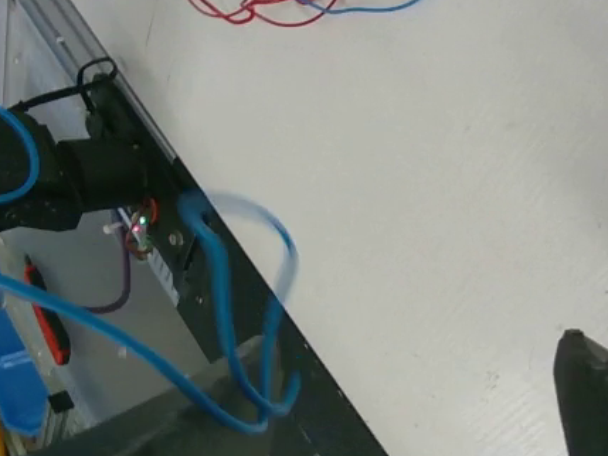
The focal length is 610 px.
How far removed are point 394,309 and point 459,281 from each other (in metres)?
0.057

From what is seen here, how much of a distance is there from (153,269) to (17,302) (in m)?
0.442

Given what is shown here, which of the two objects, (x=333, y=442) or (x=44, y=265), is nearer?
(x=333, y=442)

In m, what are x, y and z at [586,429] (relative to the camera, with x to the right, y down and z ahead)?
(0.057, 0.041, 0.114)

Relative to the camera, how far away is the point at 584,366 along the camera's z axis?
0.374 ft

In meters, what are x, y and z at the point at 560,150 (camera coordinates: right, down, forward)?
(0.120, -0.037, 0.275)

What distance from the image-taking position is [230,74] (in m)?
0.466

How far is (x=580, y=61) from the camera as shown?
0.260 metres

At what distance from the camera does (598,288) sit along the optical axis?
26.9cm

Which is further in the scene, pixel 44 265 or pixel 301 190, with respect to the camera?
pixel 44 265

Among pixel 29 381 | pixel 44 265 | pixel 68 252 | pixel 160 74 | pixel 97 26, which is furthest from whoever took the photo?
pixel 29 381

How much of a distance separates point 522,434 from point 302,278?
19.2 centimetres

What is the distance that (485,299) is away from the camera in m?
0.322

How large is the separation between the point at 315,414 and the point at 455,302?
6.99 inches

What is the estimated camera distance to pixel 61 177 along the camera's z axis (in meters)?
0.533

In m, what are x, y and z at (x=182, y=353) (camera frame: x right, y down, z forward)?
(-0.114, 0.122, 0.614)

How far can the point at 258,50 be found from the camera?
0.436 m

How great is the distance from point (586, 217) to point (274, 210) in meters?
0.240

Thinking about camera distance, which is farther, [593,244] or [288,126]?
[288,126]

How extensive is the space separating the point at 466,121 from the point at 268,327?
0.811 feet

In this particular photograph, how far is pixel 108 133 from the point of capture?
611 millimetres

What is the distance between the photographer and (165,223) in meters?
0.576

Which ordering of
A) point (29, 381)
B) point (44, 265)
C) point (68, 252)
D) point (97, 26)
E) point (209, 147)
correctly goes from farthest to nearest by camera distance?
point (29, 381) > point (44, 265) > point (68, 252) > point (97, 26) > point (209, 147)
